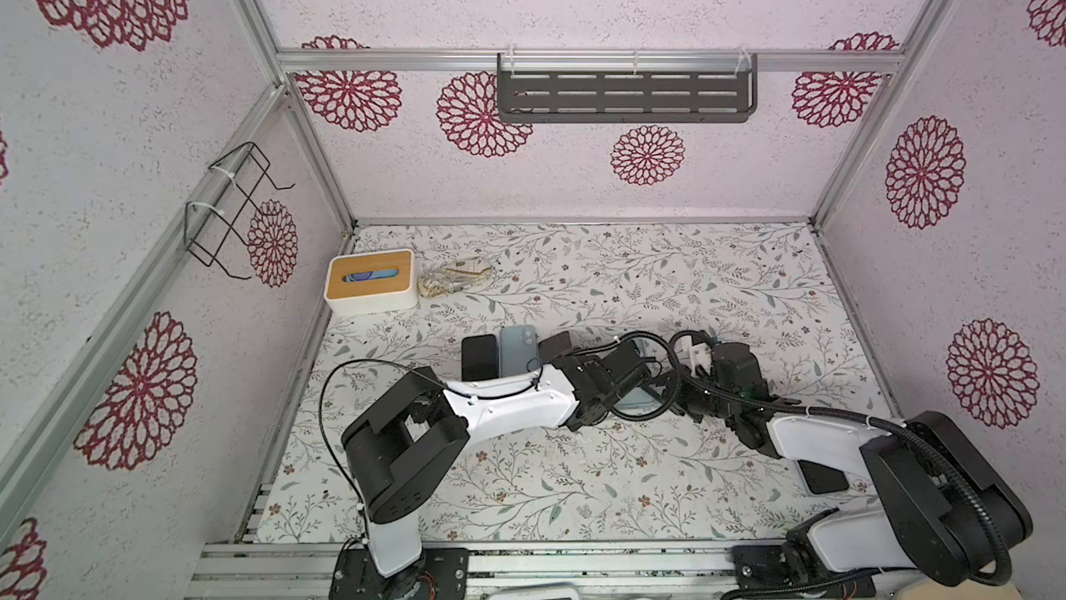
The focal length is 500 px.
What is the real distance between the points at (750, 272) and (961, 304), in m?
0.39
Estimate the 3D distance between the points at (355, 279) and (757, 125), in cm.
93.0
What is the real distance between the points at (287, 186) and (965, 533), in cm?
103.3
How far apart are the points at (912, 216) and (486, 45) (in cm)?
88.6
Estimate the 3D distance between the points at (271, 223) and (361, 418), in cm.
63.5
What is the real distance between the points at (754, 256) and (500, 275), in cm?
59.6
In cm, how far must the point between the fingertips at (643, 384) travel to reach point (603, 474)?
16.9
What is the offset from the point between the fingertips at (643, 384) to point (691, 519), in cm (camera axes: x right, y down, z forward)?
6.4, 19.9, -8.9
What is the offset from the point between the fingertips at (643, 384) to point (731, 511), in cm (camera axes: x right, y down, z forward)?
13.1, 19.0, -8.3
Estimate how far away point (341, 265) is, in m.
1.08
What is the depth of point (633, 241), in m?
1.20
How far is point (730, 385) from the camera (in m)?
0.74
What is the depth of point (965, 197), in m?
0.85
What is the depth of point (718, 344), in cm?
76.8
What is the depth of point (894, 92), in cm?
98.5
